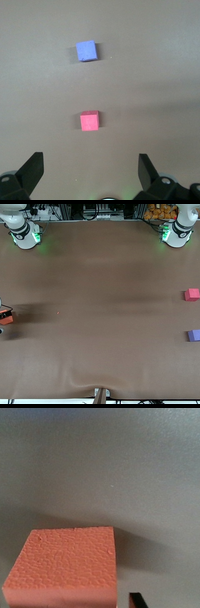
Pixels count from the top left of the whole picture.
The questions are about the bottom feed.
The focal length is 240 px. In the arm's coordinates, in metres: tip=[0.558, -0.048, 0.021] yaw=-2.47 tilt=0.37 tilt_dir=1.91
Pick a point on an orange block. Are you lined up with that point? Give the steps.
Orange block: pixel (67, 575)
Where the gripper would land: (64, 600)
Offset right in the picture ≈ 0.006 m
Offset up in the picture ≈ 0.038 m
Picture right, in the arm's axes = (cos(yaw), sin(yaw)) = (cos(-2.47), sin(-2.47)) = (-0.783, -0.622)
Picture up, in the arm's axes = (-sin(yaw), cos(yaw)) = (0.622, -0.783)
Move = offset right × picture right + offset up × picture up = 0.006 × (-0.783, -0.622) + 0.038 × (0.622, -0.783) = (0.019, -0.033) m
Goal = tip + move = (0.558, -0.048) + (0.019, -0.033) = (0.577, -0.081) m
Distance to move = √(0.019² + (-0.033)²) = 0.038 m
Lined up (within 0.02 m)? 0.038 ≥ 0.02, so no
